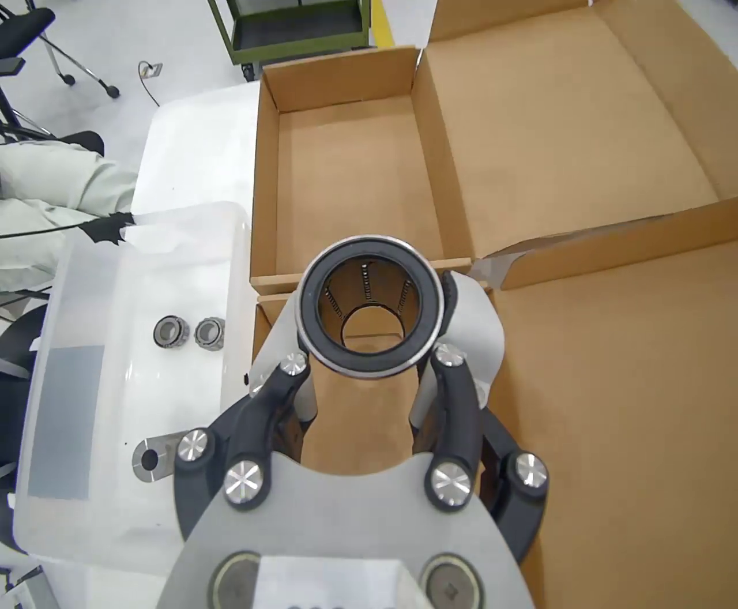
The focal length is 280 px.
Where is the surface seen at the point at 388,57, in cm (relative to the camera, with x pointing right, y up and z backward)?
(4.0, 30.7, -34.7)

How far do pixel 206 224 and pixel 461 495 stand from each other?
30.4 cm

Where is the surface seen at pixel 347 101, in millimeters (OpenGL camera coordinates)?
(-17, 281, -401)

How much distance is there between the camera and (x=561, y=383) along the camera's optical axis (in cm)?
18.5

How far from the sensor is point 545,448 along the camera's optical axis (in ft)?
0.59

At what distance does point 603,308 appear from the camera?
0.18m

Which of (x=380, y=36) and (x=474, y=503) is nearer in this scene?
(x=474, y=503)

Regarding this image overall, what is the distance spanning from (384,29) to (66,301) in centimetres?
188.2

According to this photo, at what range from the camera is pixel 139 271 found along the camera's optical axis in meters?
0.35

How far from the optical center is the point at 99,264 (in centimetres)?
29.6

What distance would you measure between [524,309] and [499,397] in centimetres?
7.4

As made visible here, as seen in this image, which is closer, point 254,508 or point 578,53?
point 254,508

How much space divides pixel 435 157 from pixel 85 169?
786 mm

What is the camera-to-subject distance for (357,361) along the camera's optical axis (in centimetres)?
9.3

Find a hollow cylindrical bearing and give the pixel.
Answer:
[341, 289]

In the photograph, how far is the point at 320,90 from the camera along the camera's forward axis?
0.38 meters

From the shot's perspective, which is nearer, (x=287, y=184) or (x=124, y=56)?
(x=287, y=184)

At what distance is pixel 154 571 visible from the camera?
0.788ft
